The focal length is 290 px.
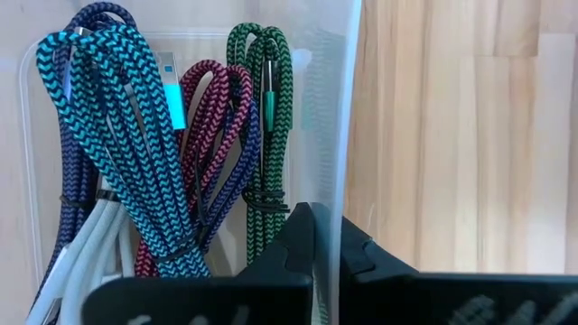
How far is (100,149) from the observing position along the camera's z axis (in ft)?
0.351

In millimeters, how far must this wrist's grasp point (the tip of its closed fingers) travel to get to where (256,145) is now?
42

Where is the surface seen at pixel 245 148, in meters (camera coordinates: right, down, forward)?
(-0.019, -0.007, 0.129)

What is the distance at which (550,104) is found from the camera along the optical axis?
0.577ft

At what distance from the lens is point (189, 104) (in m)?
0.129

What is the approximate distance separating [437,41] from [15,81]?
0.215 m

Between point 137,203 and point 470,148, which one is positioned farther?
point 470,148

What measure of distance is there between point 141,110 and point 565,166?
0.240 metres

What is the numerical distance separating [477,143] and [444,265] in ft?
0.246

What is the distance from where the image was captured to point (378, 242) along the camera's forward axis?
0.547ft

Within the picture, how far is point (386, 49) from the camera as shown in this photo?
0.521ft

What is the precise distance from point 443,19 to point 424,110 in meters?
0.052

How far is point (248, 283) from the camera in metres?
0.035

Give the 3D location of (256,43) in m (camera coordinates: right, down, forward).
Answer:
(-0.014, -0.054, 0.132)

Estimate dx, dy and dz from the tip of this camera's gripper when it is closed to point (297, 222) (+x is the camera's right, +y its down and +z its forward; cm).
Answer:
(-0.8, -0.1, -2.3)

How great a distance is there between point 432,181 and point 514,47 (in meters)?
0.092

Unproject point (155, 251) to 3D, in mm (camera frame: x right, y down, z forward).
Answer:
(-54, 35, 118)

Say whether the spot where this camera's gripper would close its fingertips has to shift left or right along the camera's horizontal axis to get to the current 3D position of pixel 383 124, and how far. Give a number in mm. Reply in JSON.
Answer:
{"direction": "right", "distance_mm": 42}

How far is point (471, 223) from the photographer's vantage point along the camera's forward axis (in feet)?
0.573

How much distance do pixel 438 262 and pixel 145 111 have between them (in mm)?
175

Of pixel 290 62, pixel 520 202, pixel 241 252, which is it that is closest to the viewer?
pixel 290 62

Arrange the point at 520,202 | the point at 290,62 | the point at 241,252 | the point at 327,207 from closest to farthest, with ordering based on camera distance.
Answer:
the point at 327,207
the point at 290,62
the point at 241,252
the point at 520,202

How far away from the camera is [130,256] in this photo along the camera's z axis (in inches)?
5.03

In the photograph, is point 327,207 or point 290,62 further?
point 290,62

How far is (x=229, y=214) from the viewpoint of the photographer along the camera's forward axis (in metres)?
0.152

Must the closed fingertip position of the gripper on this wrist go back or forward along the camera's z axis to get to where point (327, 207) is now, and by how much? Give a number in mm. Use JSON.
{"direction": "back", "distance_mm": 20}

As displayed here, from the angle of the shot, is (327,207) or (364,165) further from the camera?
(364,165)
